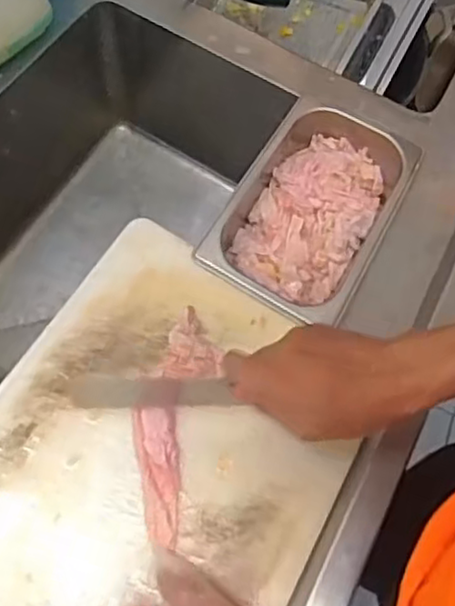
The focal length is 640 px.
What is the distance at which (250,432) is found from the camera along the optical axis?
0.620 m

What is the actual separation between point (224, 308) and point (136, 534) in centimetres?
20.1

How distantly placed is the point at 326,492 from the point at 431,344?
183 mm

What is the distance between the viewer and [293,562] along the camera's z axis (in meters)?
0.596

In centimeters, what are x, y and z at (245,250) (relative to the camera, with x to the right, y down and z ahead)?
(2.0, -6.3, 72.9)

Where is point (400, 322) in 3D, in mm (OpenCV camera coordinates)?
(172, 12, 667)

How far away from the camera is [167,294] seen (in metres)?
0.661

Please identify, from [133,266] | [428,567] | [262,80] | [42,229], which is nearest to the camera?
[428,567]

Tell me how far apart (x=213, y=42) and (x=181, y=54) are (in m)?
0.062

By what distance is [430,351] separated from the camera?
1.612 feet

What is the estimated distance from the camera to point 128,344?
64.7 cm

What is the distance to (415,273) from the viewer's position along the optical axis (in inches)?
27.31

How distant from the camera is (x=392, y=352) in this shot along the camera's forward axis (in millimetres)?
500

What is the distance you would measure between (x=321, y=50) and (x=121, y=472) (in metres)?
0.672

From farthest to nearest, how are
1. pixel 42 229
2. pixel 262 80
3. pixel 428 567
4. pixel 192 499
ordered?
pixel 42 229 → pixel 262 80 → pixel 192 499 → pixel 428 567

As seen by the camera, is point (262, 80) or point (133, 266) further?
point (262, 80)

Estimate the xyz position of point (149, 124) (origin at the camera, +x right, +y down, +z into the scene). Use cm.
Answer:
(-12.6, -28.8, 100.5)

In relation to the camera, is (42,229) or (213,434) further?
(42,229)

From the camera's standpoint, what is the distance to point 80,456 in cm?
62.7

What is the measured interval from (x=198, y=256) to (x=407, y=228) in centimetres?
22.9

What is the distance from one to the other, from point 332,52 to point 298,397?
656 mm

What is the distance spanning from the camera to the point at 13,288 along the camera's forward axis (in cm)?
95.1

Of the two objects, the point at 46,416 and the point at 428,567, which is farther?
the point at 46,416
